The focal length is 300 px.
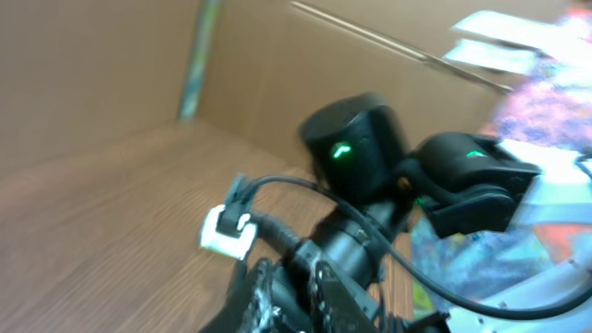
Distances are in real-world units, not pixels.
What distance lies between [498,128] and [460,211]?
0.700 m

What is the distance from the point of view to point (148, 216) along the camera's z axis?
582 millimetres

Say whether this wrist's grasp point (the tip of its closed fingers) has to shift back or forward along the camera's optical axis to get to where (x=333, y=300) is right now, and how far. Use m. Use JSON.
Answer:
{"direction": "back", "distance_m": 0.024}

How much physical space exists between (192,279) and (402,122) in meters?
0.647

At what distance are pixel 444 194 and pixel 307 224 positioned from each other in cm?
53.8

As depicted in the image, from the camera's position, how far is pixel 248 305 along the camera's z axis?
0.064 metres

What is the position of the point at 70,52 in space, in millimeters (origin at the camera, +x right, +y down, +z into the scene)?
(-425, -215, 558)

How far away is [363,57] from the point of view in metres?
0.798

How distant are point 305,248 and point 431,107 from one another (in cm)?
72.3

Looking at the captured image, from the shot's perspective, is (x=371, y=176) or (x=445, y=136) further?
(x=445, y=136)

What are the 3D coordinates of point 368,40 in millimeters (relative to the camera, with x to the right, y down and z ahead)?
(187, -330, 780)

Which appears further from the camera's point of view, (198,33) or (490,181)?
(198,33)

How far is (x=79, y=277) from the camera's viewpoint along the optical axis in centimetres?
43.6

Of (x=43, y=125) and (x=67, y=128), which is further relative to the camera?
(x=67, y=128)

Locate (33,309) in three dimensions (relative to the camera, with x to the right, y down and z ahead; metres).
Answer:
(-0.339, 0.183, 0.384)

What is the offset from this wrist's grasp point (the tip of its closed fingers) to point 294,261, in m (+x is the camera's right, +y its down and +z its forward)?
(-0.001, 0.026, 0.096)

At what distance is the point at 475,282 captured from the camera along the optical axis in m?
0.946

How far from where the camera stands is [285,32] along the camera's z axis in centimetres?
83.8

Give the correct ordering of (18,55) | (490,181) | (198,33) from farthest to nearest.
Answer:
(198,33), (18,55), (490,181)

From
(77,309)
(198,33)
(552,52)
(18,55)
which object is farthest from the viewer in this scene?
(198,33)

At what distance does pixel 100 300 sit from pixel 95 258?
77 millimetres

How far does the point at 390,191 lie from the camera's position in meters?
0.242

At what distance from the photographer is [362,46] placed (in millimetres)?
790

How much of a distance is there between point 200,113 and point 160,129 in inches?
7.04

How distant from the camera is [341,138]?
21.0 cm

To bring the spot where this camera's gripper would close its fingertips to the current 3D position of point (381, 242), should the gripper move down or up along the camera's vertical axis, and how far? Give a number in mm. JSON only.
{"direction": "down", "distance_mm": 24}

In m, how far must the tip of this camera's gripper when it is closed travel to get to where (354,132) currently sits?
0.135
